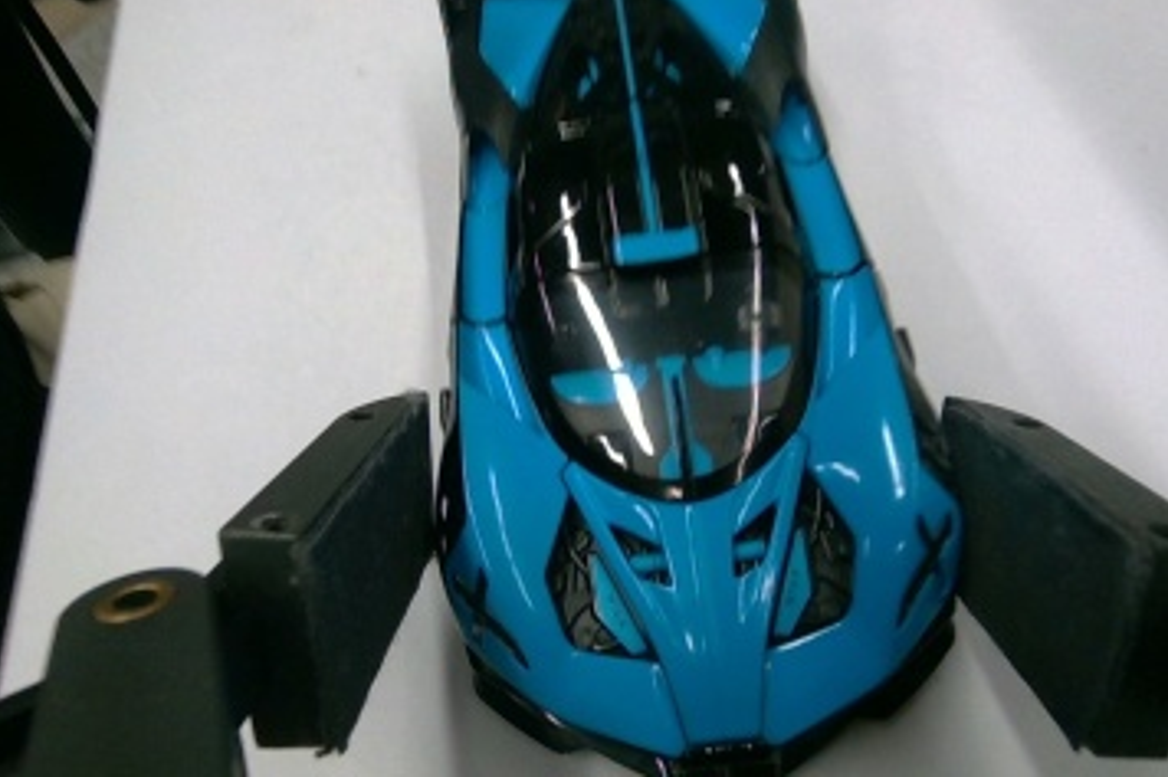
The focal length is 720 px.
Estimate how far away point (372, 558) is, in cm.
7.4
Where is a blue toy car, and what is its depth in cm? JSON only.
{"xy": [700, 522], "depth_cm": 7.8}
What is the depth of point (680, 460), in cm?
8.0
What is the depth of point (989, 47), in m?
0.161
